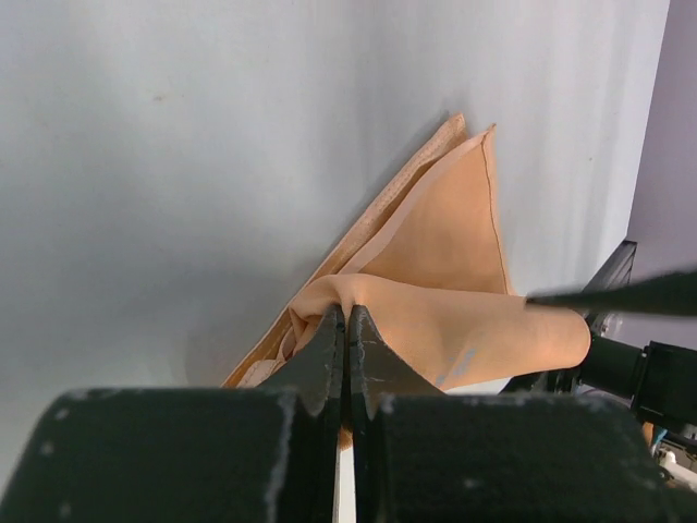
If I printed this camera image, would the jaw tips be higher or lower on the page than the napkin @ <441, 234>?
In the camera image, the jaw tips appear lower than the napkin @ <441, 234>.
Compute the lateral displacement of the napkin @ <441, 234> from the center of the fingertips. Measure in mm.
From here, 52 millimeters right.
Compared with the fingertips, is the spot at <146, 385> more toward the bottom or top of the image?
The spot at <146, 385> is closer to the bottom edge than the fingertips.
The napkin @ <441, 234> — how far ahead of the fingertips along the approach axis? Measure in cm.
Roughly 6.7 centimeters ahead of the tips.
